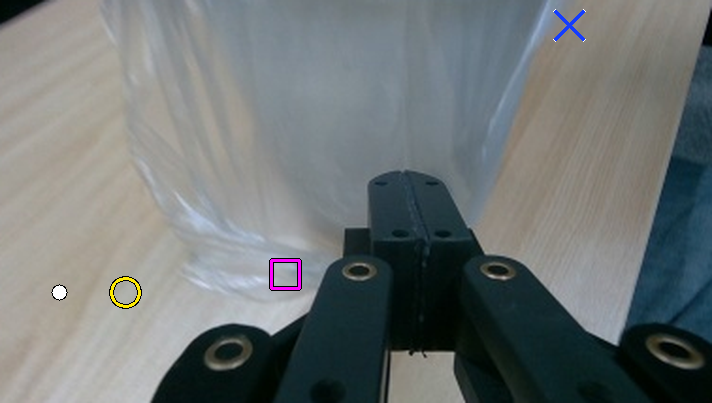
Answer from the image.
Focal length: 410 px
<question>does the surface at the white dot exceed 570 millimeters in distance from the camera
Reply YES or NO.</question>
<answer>NO.</answer>
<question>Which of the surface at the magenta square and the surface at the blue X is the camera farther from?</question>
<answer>surface at the blue X</answer>
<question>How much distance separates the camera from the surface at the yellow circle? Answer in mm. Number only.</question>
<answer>227</answer>
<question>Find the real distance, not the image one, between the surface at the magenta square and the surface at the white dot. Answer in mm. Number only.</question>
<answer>128</answer>
